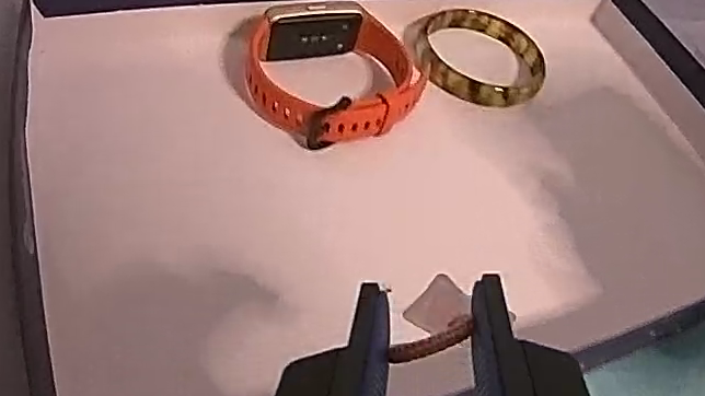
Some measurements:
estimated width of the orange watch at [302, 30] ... 7 cm
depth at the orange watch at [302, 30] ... 27 cm
